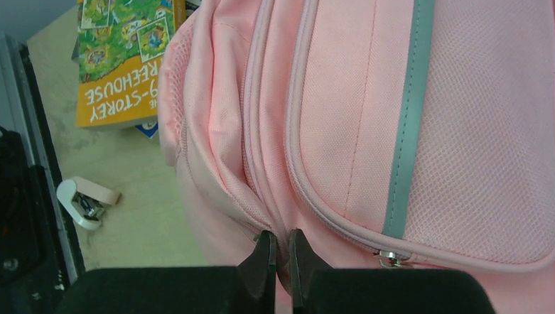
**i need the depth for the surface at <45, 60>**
roughly 0.482m

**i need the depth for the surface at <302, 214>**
roughly 0.139m

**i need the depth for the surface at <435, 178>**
roughly 0.124m

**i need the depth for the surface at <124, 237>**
roughly 0.349m

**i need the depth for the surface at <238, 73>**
roughly 0.156m

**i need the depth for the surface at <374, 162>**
roughly 0.128m

